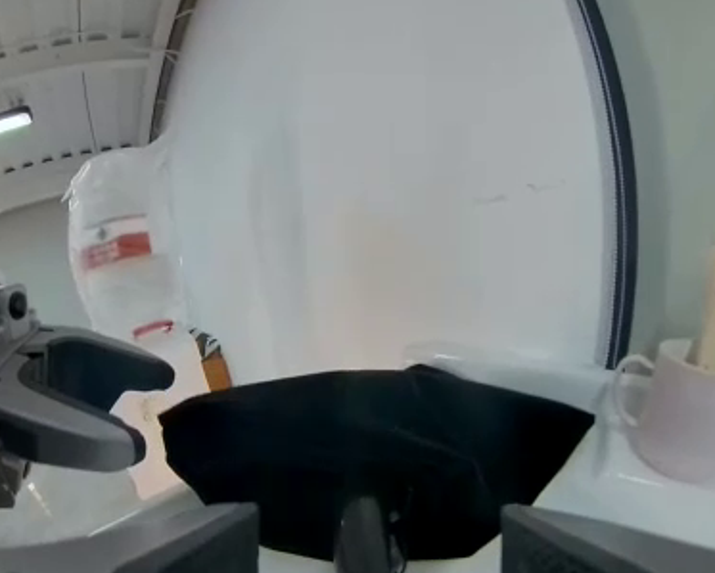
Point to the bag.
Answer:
[386,434]

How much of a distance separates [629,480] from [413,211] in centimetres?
40.6

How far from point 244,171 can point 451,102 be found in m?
0.726

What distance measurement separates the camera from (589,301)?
255mm

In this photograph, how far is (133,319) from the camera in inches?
24.20

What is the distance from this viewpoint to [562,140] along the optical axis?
26.2 centimetres

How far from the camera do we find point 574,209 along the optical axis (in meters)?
0.261

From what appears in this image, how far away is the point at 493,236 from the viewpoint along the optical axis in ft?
1.102

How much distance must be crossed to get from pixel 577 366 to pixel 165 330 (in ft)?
2.762

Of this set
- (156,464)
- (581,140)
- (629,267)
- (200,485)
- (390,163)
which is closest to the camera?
(200,485)

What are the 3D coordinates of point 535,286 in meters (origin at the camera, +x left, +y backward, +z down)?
(-0.200, -0.301, -0.008)

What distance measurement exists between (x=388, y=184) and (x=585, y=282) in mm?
309

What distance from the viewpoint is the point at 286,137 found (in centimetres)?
67.9

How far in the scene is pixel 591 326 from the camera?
0.253 metres

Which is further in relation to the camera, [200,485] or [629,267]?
[629,267]

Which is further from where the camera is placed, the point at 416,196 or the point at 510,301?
the point at 416,196

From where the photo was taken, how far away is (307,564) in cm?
13.5

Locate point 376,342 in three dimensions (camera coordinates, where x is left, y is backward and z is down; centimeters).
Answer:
(-3.5, -52.3, 10.1)
